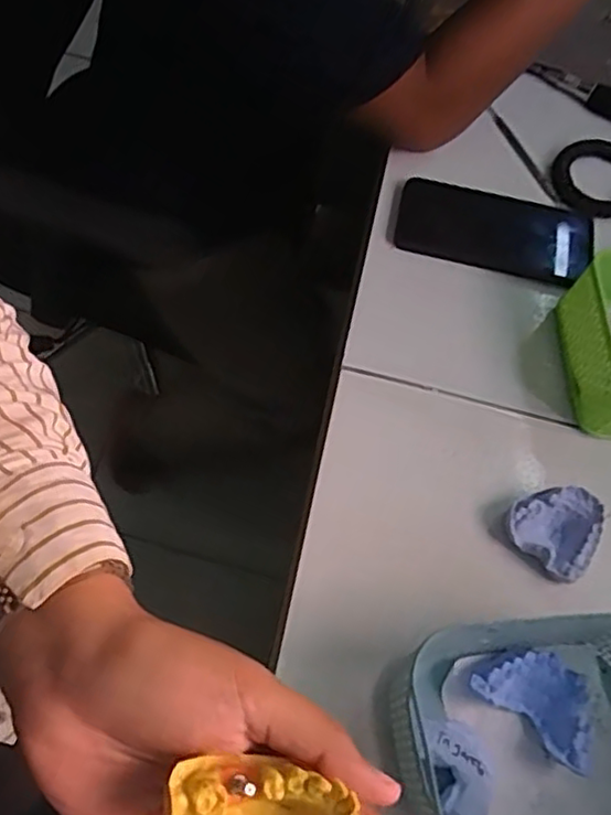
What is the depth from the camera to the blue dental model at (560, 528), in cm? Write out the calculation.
Edges: (503, 526), (604, 526)
Real span parallel to the image plane ≈ 6.9 cm
Apparent span = 604 − 503 = 101 px
Focal length ≈ 700 px
Depth = focal length × real span / apparent span = 700 × 6.9 / 101 = 47.8 cm
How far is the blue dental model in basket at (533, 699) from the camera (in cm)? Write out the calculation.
Edges: (473, 669), (588, 764)
Real span parallel to the image plane ≈ 9.0 cm
Apparent span = √((588 − 473)² + (764 − 669)²) = 149 px
Depth = focal length × real span / apparent span = 700 × 9.0 / 149 = 42.3 cm
